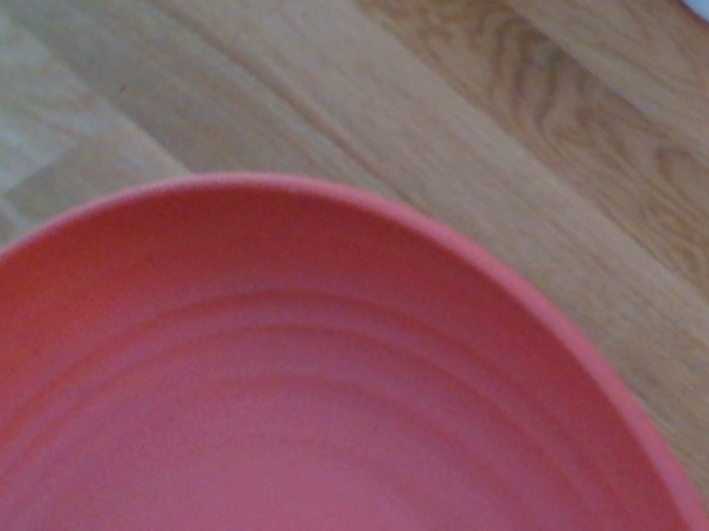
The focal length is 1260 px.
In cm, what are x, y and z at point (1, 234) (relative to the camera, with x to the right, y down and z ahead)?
(-11.5, -1.1, 42.7)

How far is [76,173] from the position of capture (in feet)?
1.449

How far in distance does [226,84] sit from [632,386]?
183mm

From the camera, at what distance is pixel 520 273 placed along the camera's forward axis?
45.0 centimetres

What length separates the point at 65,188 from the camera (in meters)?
0.438

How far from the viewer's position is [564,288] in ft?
1.473

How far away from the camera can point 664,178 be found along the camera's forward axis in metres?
0.480

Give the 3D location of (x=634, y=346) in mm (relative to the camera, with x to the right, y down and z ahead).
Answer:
(99, 29, 442)

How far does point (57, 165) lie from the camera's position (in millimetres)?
443

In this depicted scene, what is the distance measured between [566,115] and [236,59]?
12.8 centimetres

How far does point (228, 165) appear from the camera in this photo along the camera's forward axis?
45.0cm

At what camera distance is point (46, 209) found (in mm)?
433

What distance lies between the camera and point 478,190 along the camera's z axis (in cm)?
46.3

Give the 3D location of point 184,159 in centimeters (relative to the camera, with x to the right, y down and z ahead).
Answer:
(-5.9, -3.7, 45.0)
